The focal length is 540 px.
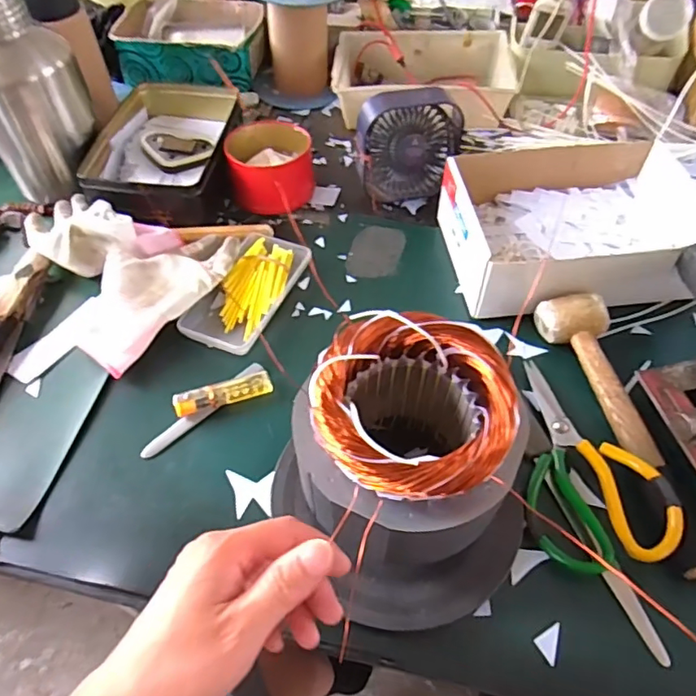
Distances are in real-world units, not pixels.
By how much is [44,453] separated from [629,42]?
2.841 ft

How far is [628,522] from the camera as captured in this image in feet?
1.342

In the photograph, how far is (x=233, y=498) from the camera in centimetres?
44.4

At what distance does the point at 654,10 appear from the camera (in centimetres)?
69.3

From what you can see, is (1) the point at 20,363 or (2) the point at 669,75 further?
(2) the point at 669,75

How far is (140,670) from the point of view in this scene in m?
0.249

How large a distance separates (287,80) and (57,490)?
68.5 centimetres

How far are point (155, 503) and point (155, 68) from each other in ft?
2.231

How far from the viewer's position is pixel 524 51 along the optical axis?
2.516ft

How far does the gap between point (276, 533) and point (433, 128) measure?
506 mm

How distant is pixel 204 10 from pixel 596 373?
82.6cm

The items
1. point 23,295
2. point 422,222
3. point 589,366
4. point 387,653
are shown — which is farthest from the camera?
point 422,222

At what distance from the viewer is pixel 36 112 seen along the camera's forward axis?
2.031 feet

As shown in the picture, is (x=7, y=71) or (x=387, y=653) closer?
(x=387, y=653)

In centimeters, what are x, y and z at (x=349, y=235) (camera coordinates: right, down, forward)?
(0.1, -13.3, 65.0)

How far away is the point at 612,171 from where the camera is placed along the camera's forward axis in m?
0.640

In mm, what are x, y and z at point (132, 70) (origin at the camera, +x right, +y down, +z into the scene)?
(-329, -423, 847)

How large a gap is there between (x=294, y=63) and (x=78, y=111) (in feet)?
1.108

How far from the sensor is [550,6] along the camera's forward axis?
716 millimetres

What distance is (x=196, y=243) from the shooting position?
60.8 cm

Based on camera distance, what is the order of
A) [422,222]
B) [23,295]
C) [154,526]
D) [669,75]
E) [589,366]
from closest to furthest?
[154,526]
[589,366]
[23,295]
[422,222]
[669,75]

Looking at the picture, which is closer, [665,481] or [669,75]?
[665,481]

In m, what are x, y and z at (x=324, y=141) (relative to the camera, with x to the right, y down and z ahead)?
(-0.033, -0.290, 0.778)
